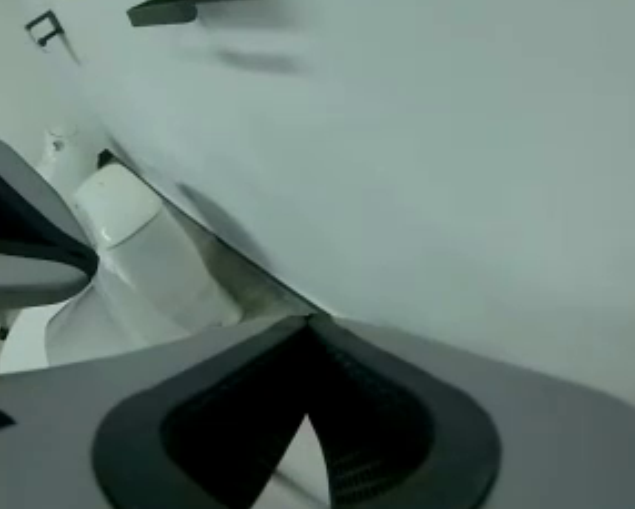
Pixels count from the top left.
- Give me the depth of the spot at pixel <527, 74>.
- Depth: 17.8 centimetres.
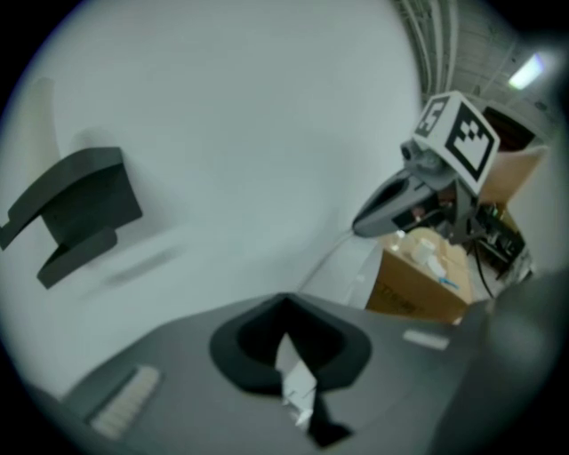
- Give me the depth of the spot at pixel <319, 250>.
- Depth: 55.7 centimetres.
